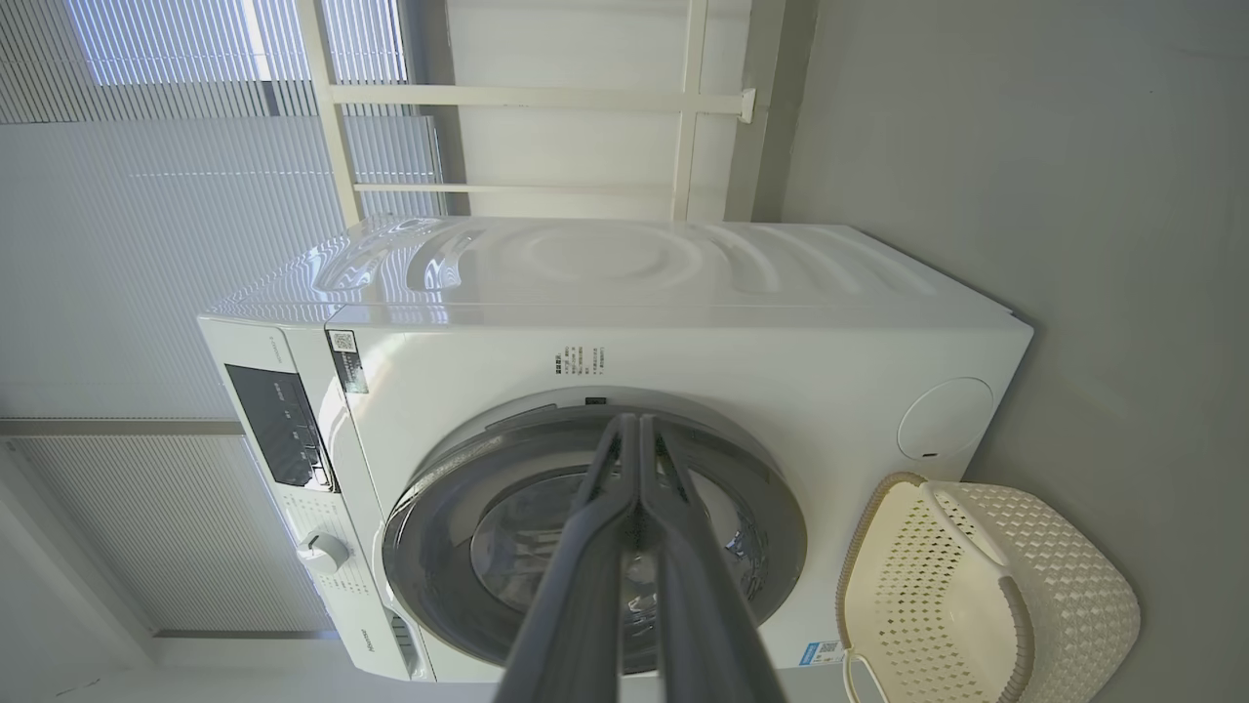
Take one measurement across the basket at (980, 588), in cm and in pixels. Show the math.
Actual span: about 28.5 cm
Opposite edges: (838, 588), (1130, 588)
Span in pixels = 1130 - 838 = 292 px
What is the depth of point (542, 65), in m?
1.06
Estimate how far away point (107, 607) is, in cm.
176.7
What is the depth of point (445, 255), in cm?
56.2
